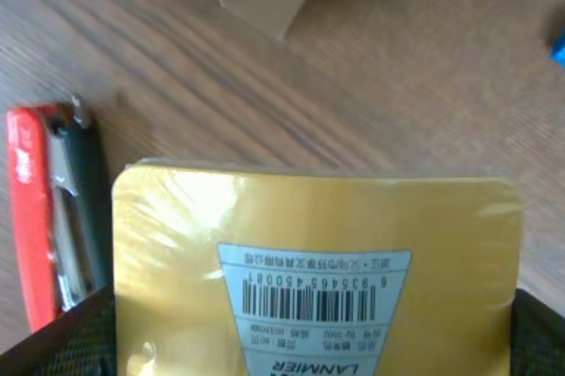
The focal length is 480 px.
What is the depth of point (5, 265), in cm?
22.3
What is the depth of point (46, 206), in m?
0.20
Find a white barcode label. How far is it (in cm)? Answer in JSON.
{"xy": [314, 298], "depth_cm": 7.7}
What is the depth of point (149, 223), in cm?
8.3
